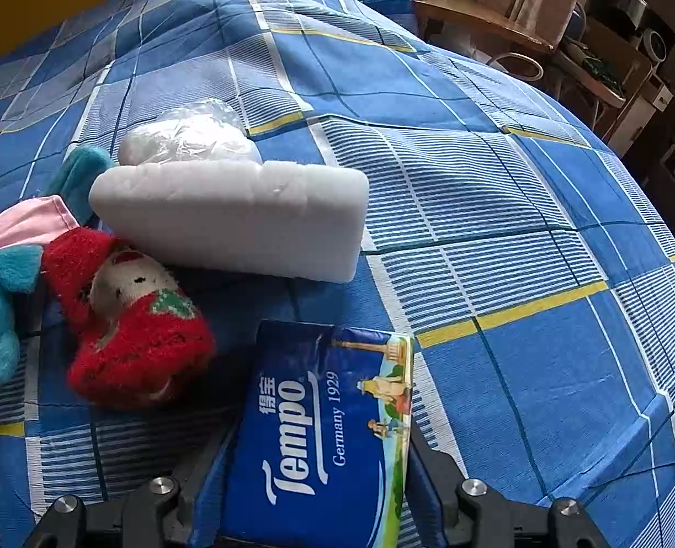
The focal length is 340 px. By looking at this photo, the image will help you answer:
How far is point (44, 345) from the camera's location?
0.368 ft

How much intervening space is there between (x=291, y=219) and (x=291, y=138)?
12.0cm

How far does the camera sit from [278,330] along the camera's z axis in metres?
0.108

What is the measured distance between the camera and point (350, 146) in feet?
0.656

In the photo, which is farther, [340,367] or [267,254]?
[267,254]

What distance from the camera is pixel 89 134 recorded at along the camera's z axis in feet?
0.642

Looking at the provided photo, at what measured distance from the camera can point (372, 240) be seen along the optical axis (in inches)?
6.60

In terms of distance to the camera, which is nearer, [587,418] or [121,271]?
[121,271]

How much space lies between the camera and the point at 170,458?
0.099 meters

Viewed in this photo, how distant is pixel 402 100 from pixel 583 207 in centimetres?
17.2

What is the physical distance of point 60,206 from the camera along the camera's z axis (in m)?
0.128

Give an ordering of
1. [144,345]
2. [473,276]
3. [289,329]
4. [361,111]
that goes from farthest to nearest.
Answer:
[361,111] → [473,276] → [289,329] → [144,345]

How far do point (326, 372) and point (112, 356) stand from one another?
67 mm

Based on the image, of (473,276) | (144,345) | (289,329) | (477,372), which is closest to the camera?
(144,345)

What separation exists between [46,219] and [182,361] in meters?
0.118

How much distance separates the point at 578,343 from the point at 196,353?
0.188 metres

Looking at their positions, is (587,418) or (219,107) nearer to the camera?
(587,418)

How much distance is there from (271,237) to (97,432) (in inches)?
4.05

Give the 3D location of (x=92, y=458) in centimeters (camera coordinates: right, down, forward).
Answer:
(-9.6, 6.8, 9.1)

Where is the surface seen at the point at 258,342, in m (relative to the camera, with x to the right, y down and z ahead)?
(-0.025, 0.022, 0.106)

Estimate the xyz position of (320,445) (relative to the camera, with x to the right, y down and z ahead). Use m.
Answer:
(-0.004, 0.048, 0.087)

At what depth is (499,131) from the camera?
0.846ft

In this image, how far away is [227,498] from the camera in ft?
0.250
